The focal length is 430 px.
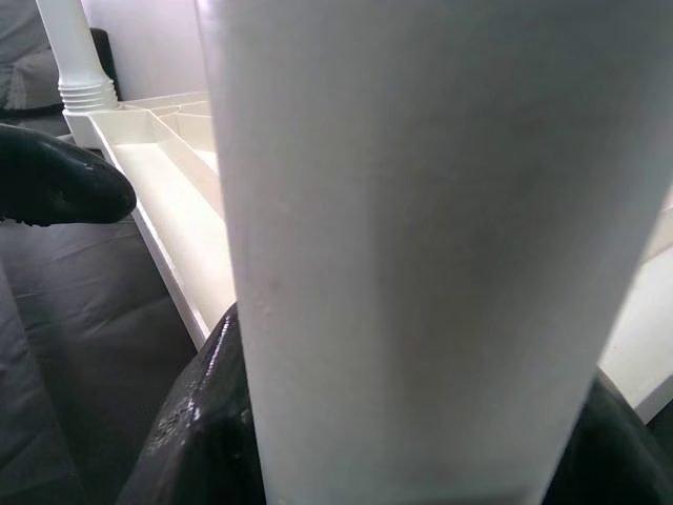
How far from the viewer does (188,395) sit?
62 mm

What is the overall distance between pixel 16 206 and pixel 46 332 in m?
0.113

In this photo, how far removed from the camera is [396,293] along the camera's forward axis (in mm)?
50

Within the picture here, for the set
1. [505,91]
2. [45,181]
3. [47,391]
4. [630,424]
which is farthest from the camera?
[47,391]

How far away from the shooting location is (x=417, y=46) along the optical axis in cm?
4.0

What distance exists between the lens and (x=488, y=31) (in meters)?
0.039

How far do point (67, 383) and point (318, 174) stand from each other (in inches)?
7.44

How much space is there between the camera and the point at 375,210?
0.047 meters

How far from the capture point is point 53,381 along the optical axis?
18.3 centimetres

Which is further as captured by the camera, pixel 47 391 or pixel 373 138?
pixel 47 391

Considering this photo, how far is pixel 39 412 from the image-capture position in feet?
0.556

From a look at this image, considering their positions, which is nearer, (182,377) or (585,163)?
(585,163)

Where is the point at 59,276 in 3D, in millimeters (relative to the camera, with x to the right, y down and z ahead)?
(-164, 17, 251)

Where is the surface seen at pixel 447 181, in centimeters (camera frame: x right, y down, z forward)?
(1.2, -0.7, 4.4)

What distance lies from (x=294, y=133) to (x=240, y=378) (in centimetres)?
3.7

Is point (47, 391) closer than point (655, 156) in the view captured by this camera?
No

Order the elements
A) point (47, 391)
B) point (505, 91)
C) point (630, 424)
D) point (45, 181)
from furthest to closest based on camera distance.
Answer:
1. point (47, 391)
2. point (45, 181)
3. point (630, 424)
4. point (505, 91)

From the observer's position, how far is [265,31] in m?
0.045

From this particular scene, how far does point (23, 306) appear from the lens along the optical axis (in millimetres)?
229

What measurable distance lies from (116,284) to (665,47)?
0.263 meters

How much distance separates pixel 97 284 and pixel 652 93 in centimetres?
26.7

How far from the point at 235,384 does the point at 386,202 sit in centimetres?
3.6

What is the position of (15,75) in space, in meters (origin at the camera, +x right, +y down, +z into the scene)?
(-0.617, -0.333, 0.817)
